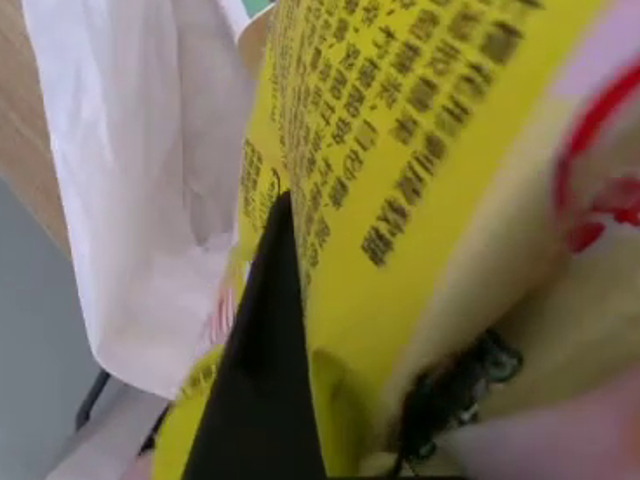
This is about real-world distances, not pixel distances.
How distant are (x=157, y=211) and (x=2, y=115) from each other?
0.475 feet

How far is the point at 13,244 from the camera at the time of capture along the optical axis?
106.5 centimetres

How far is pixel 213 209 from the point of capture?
0.254 metres

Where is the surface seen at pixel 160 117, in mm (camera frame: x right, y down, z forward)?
(-68, -53, 241)

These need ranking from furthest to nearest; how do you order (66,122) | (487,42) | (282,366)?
(66,122), (282,366), (487,42)

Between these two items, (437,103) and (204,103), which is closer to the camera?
(437,103)

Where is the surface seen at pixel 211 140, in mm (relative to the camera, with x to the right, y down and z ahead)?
(-48, -45, 249)

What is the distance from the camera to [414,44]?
62mm

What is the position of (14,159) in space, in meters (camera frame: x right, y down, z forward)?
(-0.169, -0.045, 0.306)

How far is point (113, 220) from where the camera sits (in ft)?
0.729

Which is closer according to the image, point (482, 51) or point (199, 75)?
point (482, 51)

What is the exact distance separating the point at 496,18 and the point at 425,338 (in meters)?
0.034

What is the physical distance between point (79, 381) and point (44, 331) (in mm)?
119

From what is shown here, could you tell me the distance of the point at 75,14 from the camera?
0.218m

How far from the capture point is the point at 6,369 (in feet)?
3.395

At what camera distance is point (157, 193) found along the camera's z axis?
0.785 feet

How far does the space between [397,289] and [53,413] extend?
3.628ft

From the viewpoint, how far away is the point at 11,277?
41.59 inches

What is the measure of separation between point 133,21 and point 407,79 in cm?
19.6

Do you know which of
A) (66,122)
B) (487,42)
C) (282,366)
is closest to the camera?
(487,42)

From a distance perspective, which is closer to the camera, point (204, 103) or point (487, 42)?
point (487, 42)

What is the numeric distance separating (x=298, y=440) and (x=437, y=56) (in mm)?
48

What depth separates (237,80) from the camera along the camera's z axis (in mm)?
244
